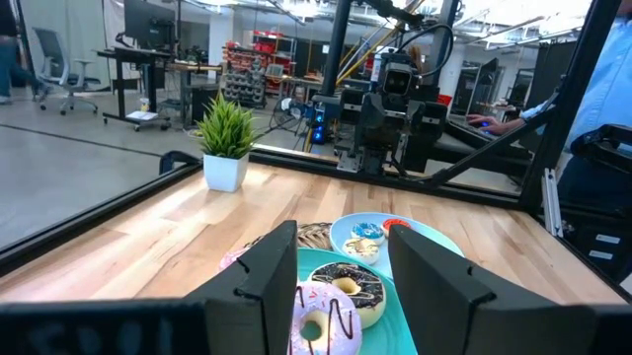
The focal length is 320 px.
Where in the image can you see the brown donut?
(345, 289)

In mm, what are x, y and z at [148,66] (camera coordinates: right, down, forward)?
(-1764, -1180, 3290)

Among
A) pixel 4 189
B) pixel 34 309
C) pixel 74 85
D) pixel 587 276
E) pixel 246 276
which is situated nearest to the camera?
pixel 34 309

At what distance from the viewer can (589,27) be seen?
521 millimetres

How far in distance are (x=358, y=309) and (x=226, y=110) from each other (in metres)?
0.355

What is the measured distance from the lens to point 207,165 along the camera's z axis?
0.477m

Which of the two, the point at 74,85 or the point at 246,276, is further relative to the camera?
the point at 74,85

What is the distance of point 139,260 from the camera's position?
32.3cm

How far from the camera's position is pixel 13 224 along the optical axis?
154.7 centimetres

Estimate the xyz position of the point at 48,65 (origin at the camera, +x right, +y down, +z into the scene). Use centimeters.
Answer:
(-298.3, -126.8, 349.6)

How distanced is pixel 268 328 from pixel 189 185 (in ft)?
1.496

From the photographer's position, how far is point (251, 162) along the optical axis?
603mm

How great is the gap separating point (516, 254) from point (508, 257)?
20mm

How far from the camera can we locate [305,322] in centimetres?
23.5

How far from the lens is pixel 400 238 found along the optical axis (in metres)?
0.094

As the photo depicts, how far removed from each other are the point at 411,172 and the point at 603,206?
413mm

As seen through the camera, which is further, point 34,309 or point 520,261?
point 520,261

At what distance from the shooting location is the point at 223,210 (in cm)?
42.9
